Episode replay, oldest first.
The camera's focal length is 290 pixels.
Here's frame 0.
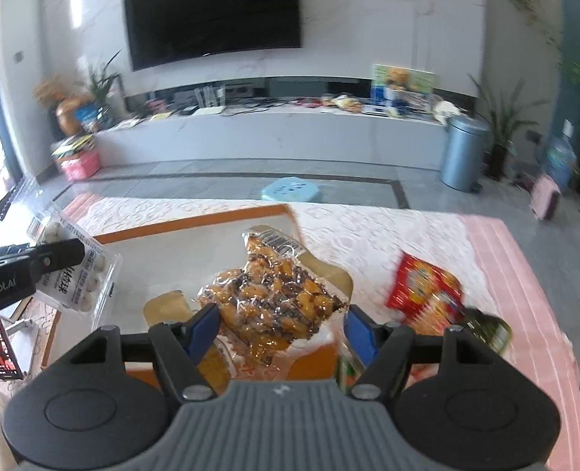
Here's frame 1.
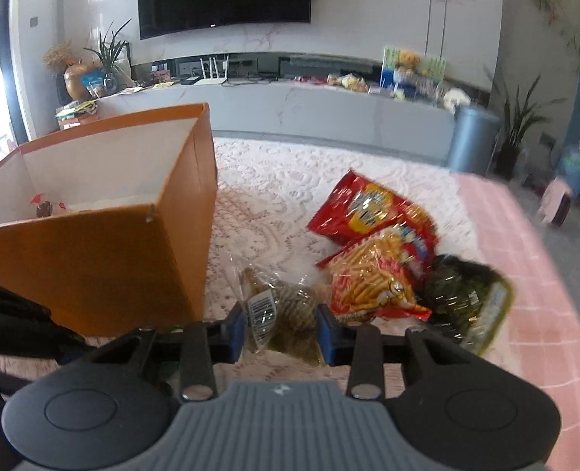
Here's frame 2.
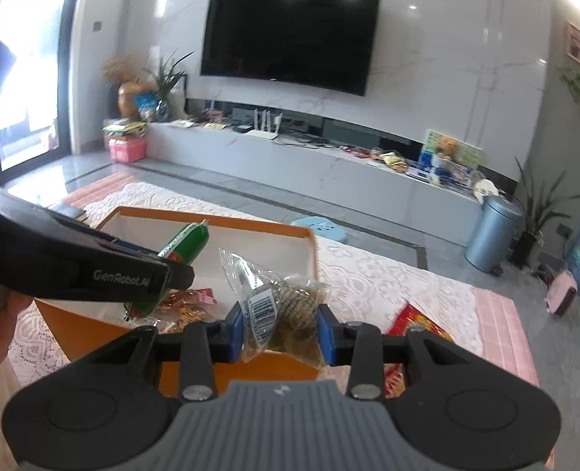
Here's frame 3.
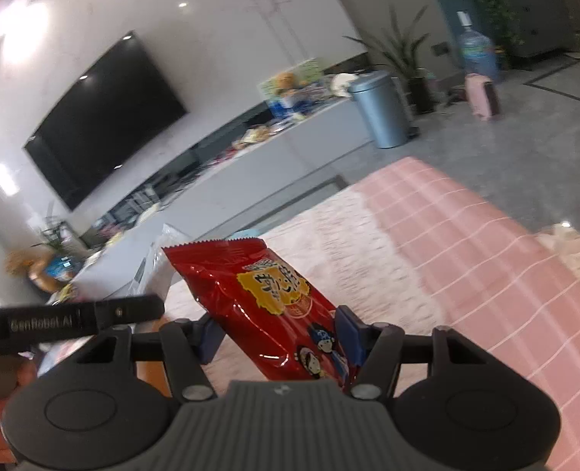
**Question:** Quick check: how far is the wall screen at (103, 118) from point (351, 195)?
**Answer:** I'd say 66.5 inches.

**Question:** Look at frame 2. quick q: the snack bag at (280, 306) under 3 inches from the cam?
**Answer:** no

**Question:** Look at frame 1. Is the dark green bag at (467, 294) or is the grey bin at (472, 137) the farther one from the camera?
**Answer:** The grey bin is further away.

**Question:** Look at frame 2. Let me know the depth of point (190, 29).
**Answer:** 66.8 inches.

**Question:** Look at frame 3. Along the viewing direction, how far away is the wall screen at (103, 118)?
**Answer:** 55.1 inches or so.

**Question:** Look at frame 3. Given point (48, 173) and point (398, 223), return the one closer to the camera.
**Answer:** The nearer one is point (398, 223).

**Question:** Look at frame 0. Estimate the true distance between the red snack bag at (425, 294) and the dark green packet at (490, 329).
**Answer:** 4.2 inches or so.

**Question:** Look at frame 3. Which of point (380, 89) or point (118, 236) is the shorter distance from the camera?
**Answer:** Point (380, 89) is the nearer one.

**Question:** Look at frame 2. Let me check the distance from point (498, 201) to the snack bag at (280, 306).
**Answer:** I get 63.1 inches.

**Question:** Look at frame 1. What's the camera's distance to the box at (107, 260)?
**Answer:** Its depth is about 5.3 inches.

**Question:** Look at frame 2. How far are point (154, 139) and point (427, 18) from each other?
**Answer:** Roughly 83.6 inches in a straight line.

